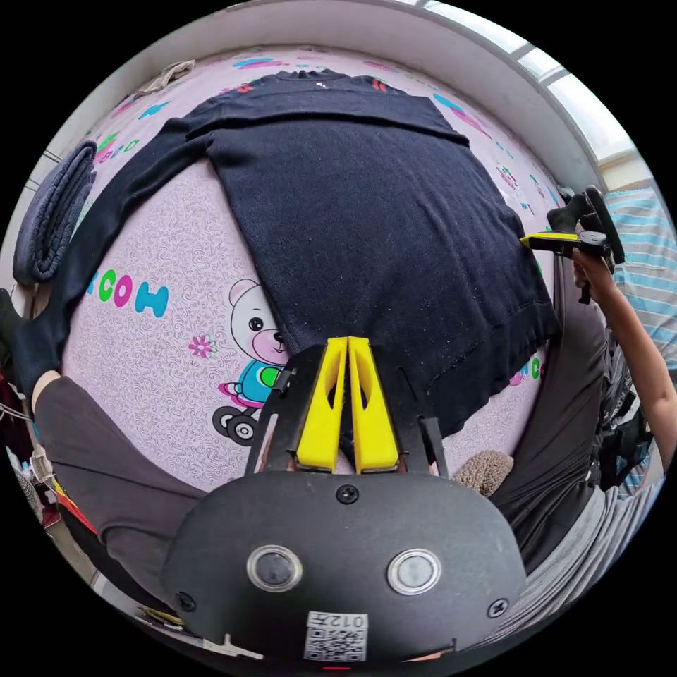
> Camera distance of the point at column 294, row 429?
The point at column 294, row 429 lies at roughly 7 cm from the camera.
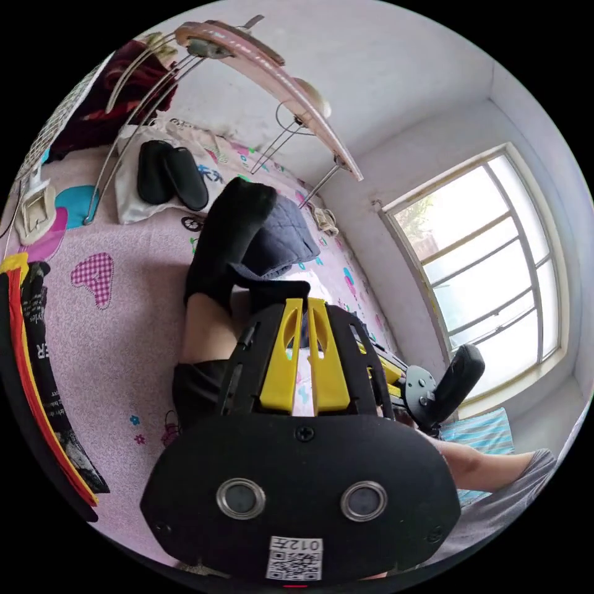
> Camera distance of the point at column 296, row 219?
The point at column 296, row 219 lies at roughly 54 cm from the camera.
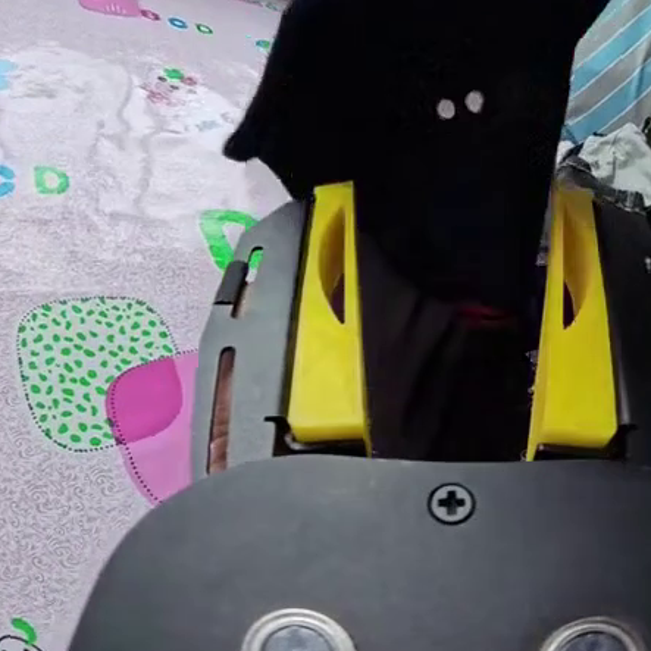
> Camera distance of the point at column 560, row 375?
The point at column 560, row 375 lies at roughly 7 cm from the camera.
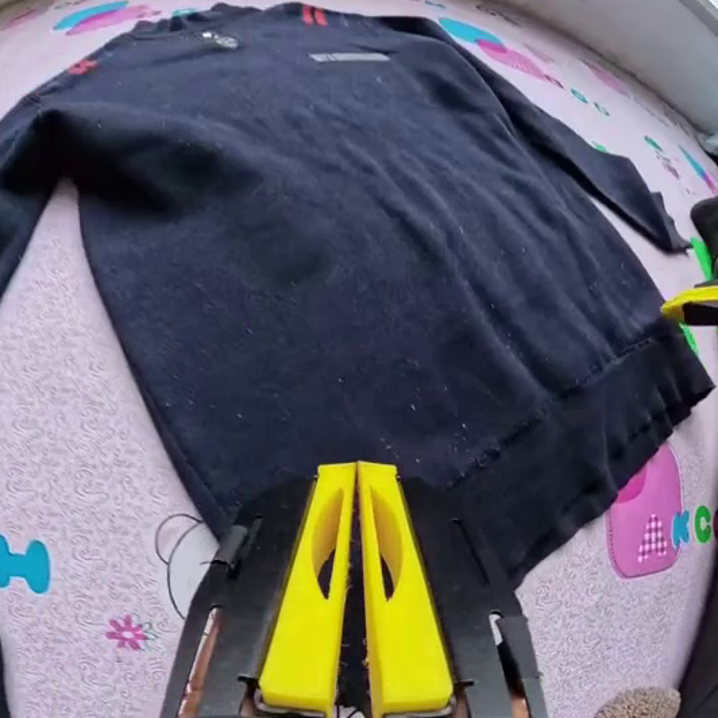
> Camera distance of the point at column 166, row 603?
The point at column 166, row 603 lies at roughly 17 cm from the camera.
